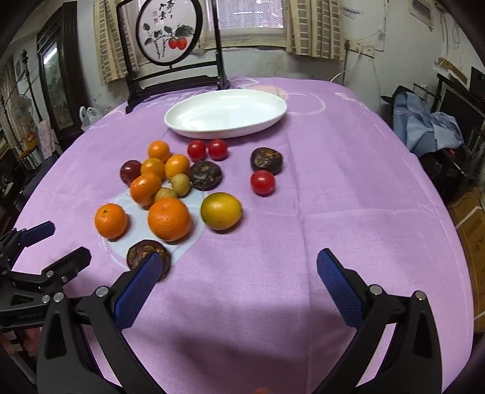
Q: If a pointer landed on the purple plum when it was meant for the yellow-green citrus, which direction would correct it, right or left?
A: right
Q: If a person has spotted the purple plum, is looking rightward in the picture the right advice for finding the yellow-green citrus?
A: yes
